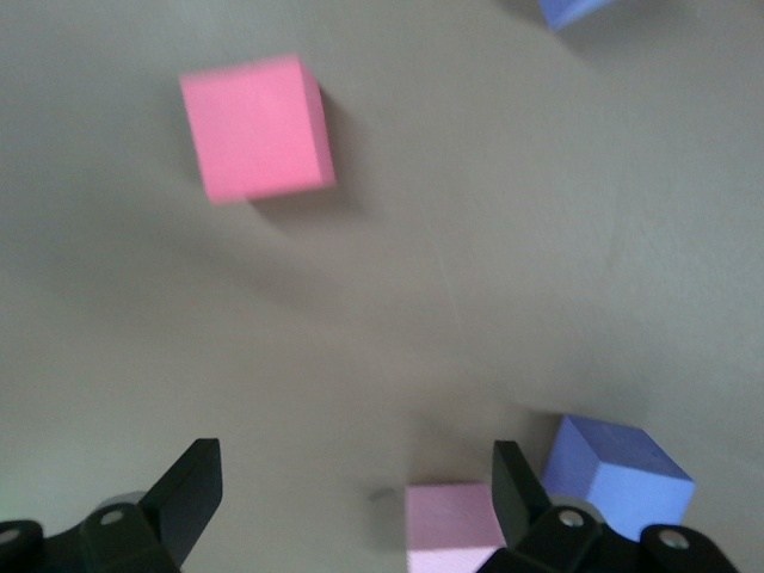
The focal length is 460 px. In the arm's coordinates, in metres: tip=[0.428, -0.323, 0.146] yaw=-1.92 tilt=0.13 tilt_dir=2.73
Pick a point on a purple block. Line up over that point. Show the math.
Purple block: pixel (620, 478)
Where the gripper would land: (372, 334)
Gap right in the image ≈ 0.149 m
Gap up in the image ≈ -0.076 m
Image right, in the arm's axes = (cos(yaw), sin(yaw)) = (cos(-1.92), sin(-1.92)) = (-0.342, -0.940)
Image up, in the arm's axes = (-sin(yaw), cos(yaw)) = (0.940, -0.342)
Move = gap right · image right + gap up · image up = 0.149 · (-0.342, -0.940) + (-0.076) · (0.940, -0.342) = (-0.122, -0.114) m
Goal = tip + move = (0.428, -0.323) + (-0.122, -0.114) = (0.306, -0.437) m
Length of the move = √((-0.122)² + (-0.114)²) = 0.167 m
Lined up already (within 0.02 m)? 0.167 ≥ 0.02, so no
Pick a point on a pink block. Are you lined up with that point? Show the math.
Pink block: pixel (449, 524)
Where the gripper would land: (372, 334)
Gap right in the image ≈ 0.050 m
Gap up in the image ≈ -0.125 m
Image right, in the arm's axes = (cos(yaw), sin(yaw)) = (cos(-1.92), sin(-1.92)) = (-0.342, -0.940)
Image up, in the arm's axes = (-sin(yaw), cos(yaw)) = (0.940, -0.342)
Move = gap right · image right + gap up · image up = 0.050 · (-0.342, -0.940) + (-0.125) · (0.940, -0.342) = (-0.135, -0.004) m
Goal = tip + move = (0.428, -0.323) + (-0.135, -0.004) = (0.293, -0.327) m
Length of the move = √((-0.135)² + (-0.004)²) = 0.135 m
Lined up (within 0.02 m)? 0.135 ≥ 0.02, so no
